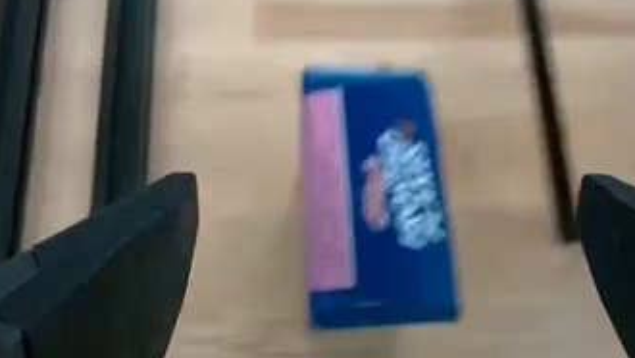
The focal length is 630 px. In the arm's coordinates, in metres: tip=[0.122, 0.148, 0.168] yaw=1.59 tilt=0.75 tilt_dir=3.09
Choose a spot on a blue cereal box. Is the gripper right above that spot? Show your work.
Blue cereal box: at (380, 197)
Going straight down, the gripper lands at: (361, 256)
Error right in the picture: about 0.005 m
Error up in the picture: about 0.016 m
Picture right, in the arm's axes = (cos(yaw), sin(yaw)) = (cos(1.59), sin(1.59)) = (-0.019, 1.000)
Picture up, in the arm's axes = (-sin(yaw), cos(yaw)) = (-1.000, -0.019)
Move = error right * picture right + error up * picture up = 0.005 * (-0.019, 1.000) + 0.016 * (-1.000, -0.019) = (-0.016, 0.005) m
Target = tip + move = (0.122, 0.148) + (-0.016, 0.005) = (0.106, 0.153) m
Distance to move = sqrt((-0.016)^2 + 0.005^2) = 0.017 m
Lined up (within 0.02 m)? 0.017 < 0.02, so yes
